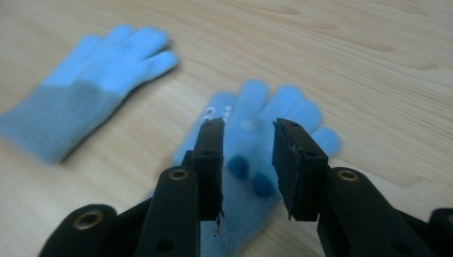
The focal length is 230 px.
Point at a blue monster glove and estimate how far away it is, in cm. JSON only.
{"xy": [110, 63], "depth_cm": 17.5}
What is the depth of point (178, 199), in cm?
6.2
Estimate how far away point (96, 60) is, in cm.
17.8
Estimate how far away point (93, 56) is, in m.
0.18
